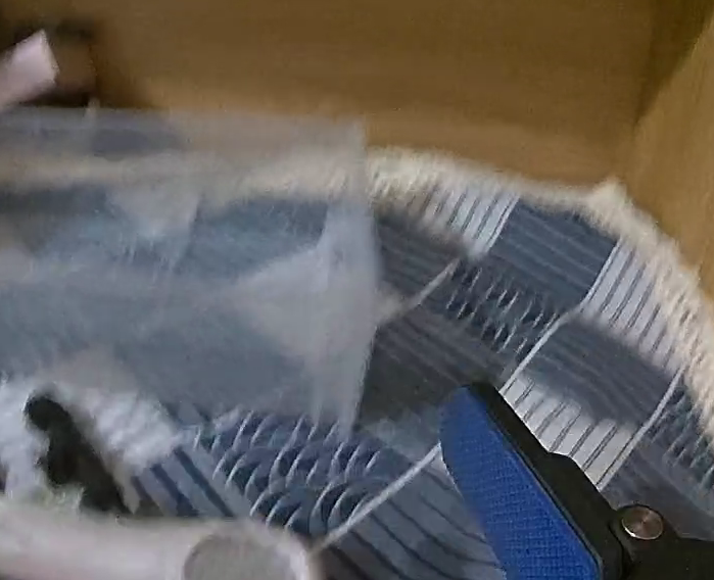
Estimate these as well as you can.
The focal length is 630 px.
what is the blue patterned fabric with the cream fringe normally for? Covering a floor or other surface
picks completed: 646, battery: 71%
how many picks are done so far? 646 picks
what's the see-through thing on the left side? It's a piece of clear plastic, likely a bag or sheet.
Find the distance between the box seen at (x=111, y=242) and the camera. About 0.364 m.
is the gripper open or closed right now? It looks open, with nothing pressed against the blue pad.
